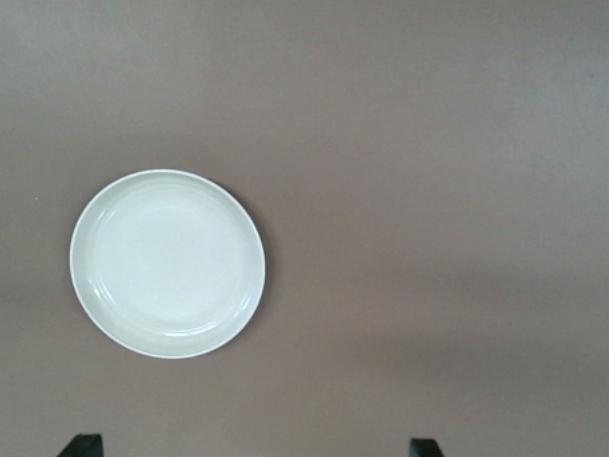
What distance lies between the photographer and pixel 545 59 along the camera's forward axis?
1.705 feet

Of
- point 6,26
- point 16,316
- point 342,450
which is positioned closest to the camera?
point 6,26

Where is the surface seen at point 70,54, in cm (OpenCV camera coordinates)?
(-22.7, -16.9, 50.9)

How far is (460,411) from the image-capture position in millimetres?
588

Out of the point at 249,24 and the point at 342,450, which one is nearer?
the point at 249,24

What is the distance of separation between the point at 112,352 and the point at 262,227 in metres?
0.22

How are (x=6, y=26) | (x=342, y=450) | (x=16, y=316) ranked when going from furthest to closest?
(x=342, y=450) → (x=16, y=316) → (x=6, y=26)

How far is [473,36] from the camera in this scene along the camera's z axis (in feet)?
1.69

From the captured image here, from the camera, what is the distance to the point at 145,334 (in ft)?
1.82

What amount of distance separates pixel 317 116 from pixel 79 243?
0.895ft

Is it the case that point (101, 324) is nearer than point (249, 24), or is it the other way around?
point (249, 24)

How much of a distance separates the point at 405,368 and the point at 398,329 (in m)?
0.05

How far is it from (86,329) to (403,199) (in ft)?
1.22

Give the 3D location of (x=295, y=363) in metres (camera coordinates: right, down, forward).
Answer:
(-0.011, 0.151, 0.574)

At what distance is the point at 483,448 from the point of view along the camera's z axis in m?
0.60

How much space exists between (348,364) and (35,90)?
431 millimetres

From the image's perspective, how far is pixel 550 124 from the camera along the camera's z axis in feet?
1.74

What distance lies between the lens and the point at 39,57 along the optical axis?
50.8 cm

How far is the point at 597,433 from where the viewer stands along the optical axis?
0.60 m

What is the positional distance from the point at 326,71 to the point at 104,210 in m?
0.26

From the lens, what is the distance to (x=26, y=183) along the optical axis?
530 millimetres

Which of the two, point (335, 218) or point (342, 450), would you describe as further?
point (342, 450)

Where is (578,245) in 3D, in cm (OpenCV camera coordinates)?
(29.1, 1.8, 55.5)
